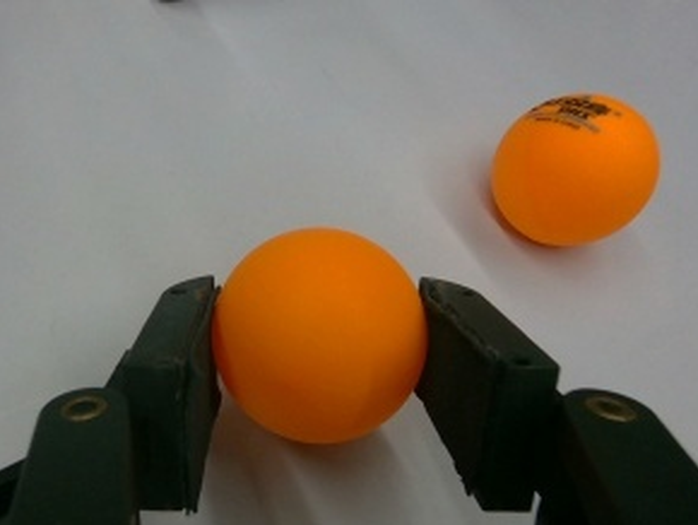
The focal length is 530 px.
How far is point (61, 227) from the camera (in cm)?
13.2
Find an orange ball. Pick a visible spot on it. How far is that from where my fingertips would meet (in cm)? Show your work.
Where the fingertips would meet: pixel (314, 318), depth: about 11.2 cm
Orange ball: pixel (318, 331), depth: about 7.1 cm
Ahead = object depth - fingertip depth = 7.1 - 11.2 = -4.1 cm
Right of the fingertips: about -0.3 cm
Down from the fingertips: about -0.1 cm
Distance = sqrt(ahead^2 + right^2 + down^2) = sqrt((-4.1)^2 + (-0.3)^2 + (-0.1)^2) = 4.1 cm
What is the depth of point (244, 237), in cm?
13.9
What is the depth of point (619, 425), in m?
0.060
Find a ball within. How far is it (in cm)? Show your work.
Pixel: (576, 157)
Edge pixels: (575, 97), (575, 244)
Size in the image = 244 - 97 = 147 px
Real size: about 3.7 cm
Distance = focal length * real size / size in the image = 530 * 3.7 / 147 = 13.3 cm
